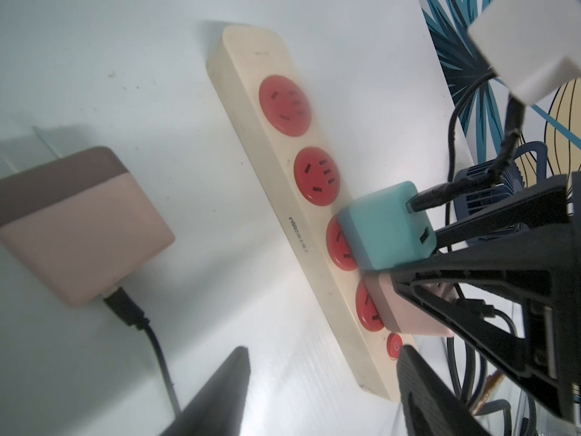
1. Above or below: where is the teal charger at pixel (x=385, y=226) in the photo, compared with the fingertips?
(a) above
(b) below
a
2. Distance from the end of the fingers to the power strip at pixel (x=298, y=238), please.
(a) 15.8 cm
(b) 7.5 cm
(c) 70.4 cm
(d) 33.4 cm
b
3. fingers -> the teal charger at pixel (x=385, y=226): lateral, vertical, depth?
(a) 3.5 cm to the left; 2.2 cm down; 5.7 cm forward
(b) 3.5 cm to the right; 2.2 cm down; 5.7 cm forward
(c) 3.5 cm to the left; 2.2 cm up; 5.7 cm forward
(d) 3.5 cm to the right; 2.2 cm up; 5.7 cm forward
d
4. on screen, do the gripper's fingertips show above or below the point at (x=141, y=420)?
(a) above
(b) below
a
